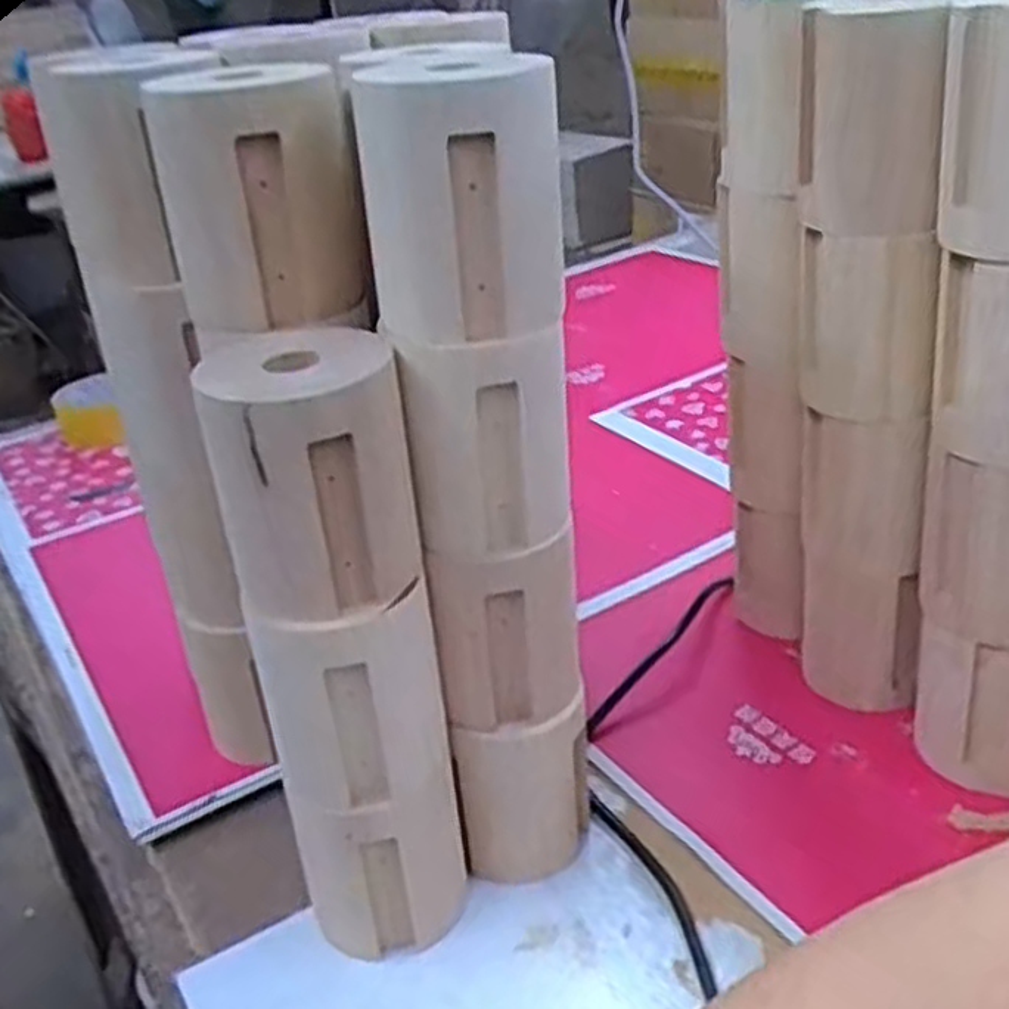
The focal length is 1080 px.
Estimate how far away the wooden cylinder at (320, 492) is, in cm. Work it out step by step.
Edges: (284, 331), (340, 618)
Real size ≈ 12.2 cm
Apparent size = √((340 - 284)² + (618 - 331)²) = 292 px
Distance = focal length · real size / apparent size = 1080 · 12.2 / 292 = 45.1 cm
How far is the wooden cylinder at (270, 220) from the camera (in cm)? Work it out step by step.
Edges: (235, 65), (281, 329)
Real size ≈ 11.7 cm
Apparent size = √((281 - 235)² + (329 - 65)²) = 268 px
Distance = focal length · real size / apparent size = 1080 · 11.7 / 268 = 47.1 cm
